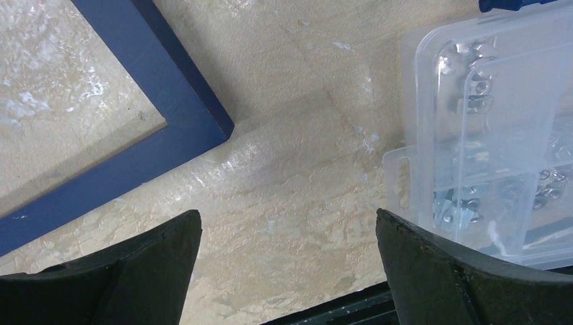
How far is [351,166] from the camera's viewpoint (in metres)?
0.173

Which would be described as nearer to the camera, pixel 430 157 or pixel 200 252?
pixel 430 157

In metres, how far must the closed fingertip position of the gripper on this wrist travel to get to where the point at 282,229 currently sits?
0.052

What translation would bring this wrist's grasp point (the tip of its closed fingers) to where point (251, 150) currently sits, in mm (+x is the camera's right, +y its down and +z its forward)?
(-21, -35, 18)

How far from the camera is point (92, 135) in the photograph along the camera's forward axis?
16.0cm

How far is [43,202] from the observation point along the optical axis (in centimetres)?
15.9

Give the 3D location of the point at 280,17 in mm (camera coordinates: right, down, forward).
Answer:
(-5, -67, 132)

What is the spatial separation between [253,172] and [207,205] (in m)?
0.039

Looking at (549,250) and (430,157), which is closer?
(430,157)

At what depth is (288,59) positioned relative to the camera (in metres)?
0.142

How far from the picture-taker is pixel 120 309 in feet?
0.257

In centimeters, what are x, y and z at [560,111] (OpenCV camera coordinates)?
(14.2, -2.9, 15.3)

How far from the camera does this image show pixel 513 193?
18.0cm

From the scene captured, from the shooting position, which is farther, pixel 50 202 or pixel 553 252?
pixel 553 252

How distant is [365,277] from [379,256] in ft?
0.080

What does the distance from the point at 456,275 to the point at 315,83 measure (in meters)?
0.105

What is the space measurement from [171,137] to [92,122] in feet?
0.173

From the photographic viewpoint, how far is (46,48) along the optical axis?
0.450ft

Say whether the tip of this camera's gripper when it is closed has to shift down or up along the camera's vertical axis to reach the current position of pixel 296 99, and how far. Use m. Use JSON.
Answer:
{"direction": "up", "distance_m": 0.061}

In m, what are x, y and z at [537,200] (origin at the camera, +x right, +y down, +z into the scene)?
(0.156, 0.022, 0.184)

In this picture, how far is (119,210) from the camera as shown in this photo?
187 millimetres

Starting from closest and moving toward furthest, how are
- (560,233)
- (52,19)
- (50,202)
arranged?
(52,19) → (50,202) → (560,233)

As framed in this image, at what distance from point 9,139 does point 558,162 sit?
313 mm

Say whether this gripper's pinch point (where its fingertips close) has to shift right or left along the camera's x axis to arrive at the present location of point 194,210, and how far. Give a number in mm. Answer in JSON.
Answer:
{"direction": "left", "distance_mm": 45}

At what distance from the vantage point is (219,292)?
0.754 feet

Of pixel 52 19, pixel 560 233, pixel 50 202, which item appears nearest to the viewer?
pixel 52 19

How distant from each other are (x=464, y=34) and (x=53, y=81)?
0.200 metres
